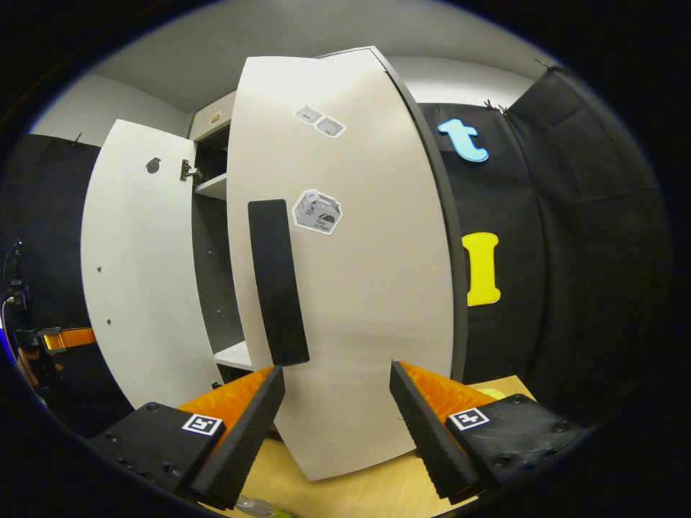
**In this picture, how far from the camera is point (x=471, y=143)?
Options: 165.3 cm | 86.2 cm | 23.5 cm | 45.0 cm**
86.2 cm

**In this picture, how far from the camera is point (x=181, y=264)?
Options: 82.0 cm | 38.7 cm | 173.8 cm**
38.7 cm

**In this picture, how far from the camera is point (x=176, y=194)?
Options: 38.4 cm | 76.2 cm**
38.4 cm

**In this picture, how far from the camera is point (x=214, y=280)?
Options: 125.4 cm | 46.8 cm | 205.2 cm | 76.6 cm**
46.8 cm

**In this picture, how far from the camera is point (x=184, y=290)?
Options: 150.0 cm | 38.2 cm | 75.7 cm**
38.2 cm

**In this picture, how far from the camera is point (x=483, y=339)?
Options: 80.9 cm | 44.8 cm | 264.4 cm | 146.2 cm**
80.9 cm

